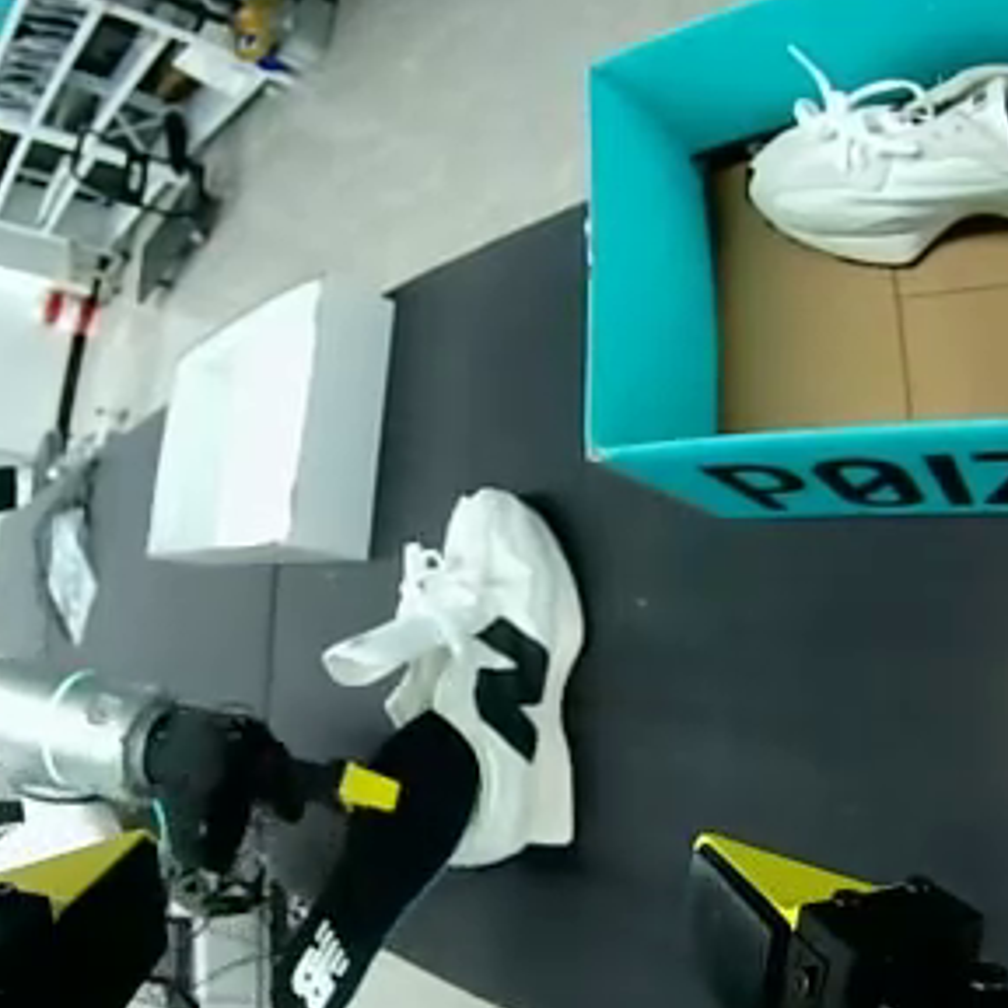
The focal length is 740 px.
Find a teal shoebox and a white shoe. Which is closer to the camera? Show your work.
Teal shoebox: pixel (677, 103), depth ≈ 41.5 cm
White shoe: pixel (481, 638), depth ≈ 52.7 cm
Comparison: 41.5 < 52.7
Answer: teal shoebox
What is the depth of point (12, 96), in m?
2.75
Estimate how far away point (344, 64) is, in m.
2.58
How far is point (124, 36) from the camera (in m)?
3.00
